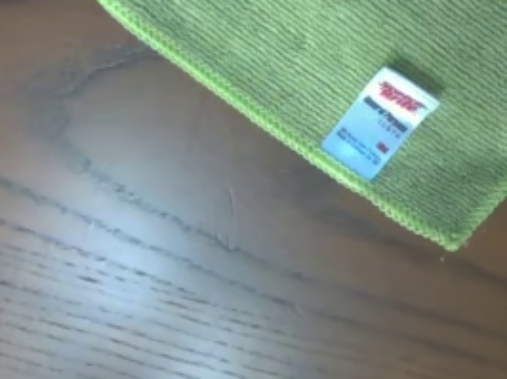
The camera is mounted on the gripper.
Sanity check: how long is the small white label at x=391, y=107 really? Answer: approx. 3.4 cm
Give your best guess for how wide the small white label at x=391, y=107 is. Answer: approx. 2.0 cm
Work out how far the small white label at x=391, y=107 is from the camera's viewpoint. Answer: approx. 20.4 cm
